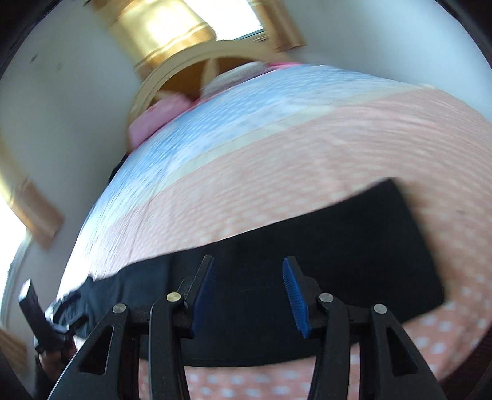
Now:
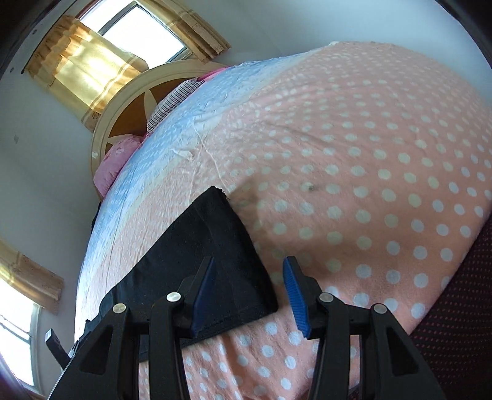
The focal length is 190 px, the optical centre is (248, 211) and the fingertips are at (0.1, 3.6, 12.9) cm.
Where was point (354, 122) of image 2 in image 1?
[477, 175]
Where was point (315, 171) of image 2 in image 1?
[461, 201]
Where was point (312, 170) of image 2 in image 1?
[459, 199]
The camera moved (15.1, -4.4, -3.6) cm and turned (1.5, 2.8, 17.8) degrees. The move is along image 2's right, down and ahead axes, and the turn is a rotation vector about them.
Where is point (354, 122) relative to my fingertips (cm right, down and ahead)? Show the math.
In image 1: (477, 175)
Lens distortion: too large to triangulate
Depth ≈ 14.4 cm
Right of the camera ≈ 10.0 cm
Down from the camera ≈ -8.4 cm
From the fingertips = (right, down, depth) − fingertips = (10.0, -8.4, 14.4) − (0.1, 3.6, 12.9) = (9.9, -12.0, 1.5) cm
Would closing now pinch that exact spot? no
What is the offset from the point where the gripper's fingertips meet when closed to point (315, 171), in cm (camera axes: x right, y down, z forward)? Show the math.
In image 1: (461, 201)
Lens distortion: too large to triangulate
Depth ≈ 14.5 cm
Right of the camera ≈ 5.5 cm
Down from the camera ≈ -3.2 cm
From the fingertips = (right, down, depth) − fingertips = (5.5, -3.2, 14.5) − (0.1, 3.6, 12.9) = (5.4, -6.8, 1.6) cm
Would closing now pinch that exact spot? no
